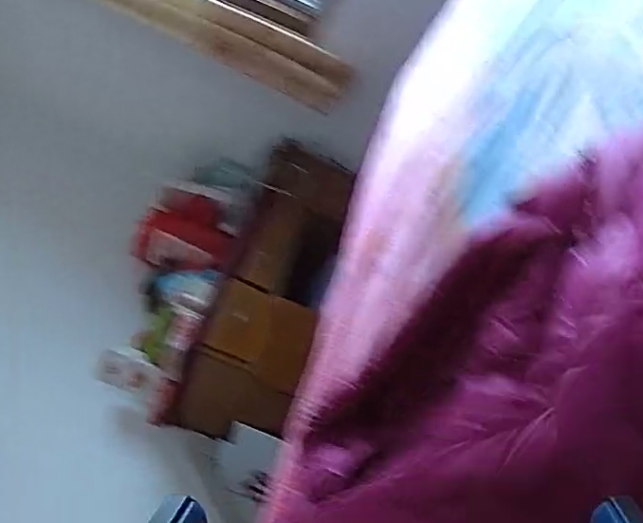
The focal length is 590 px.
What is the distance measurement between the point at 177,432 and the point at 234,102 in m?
1.279

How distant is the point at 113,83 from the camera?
2331mm

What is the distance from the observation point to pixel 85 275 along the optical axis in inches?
86.67

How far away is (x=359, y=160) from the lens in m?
2.303

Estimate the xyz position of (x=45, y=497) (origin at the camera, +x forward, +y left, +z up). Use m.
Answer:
(1.626, 0.921, -0.722)

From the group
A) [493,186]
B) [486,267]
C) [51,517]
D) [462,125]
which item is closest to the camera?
[486,267]

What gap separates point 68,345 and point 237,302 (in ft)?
2.349

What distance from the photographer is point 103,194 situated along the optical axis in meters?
2.469

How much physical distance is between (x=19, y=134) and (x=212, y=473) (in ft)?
5.914

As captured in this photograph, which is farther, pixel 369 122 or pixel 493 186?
pixel 369 122

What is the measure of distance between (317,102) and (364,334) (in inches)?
62.72

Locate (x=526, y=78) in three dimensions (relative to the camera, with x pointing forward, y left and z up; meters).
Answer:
(0.515, -0.190, 0.180)

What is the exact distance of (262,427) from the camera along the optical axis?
186.7 cm

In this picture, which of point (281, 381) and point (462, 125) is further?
point (281, 381)

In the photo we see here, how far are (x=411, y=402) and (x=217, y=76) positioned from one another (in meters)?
2.103

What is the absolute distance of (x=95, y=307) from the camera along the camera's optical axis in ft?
7.006

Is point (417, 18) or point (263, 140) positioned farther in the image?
point (263, 140)

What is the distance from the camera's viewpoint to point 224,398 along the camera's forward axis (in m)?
1.802

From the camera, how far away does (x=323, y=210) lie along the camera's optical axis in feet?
7.274

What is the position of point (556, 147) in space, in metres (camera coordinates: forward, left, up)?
(0.391, -0.166, 0.086)

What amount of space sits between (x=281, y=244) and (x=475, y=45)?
133.7cm

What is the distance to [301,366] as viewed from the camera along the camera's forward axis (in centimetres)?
177.5

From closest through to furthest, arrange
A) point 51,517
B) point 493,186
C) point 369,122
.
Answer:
point 493,186 < point 51,517 < point 369,122
